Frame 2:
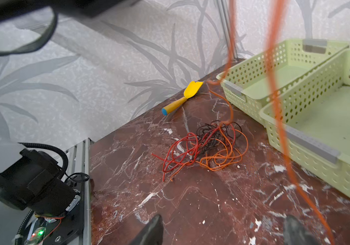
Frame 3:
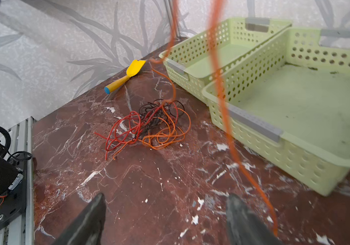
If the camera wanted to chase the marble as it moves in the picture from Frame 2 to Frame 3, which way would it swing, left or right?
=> left
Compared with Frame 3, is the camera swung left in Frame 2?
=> yes
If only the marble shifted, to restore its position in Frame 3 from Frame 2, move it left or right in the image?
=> left
